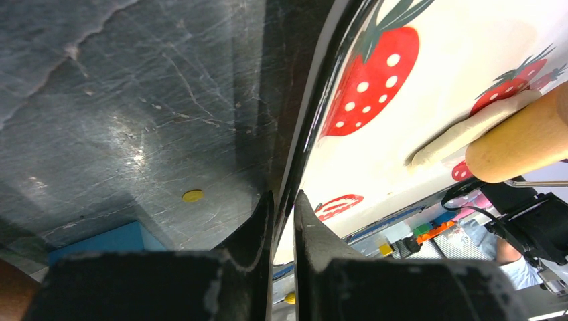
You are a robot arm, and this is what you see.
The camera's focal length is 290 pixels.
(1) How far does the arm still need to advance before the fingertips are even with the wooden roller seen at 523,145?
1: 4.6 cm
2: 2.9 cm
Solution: 1
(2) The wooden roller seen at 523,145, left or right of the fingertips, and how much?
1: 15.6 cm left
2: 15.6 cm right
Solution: 2
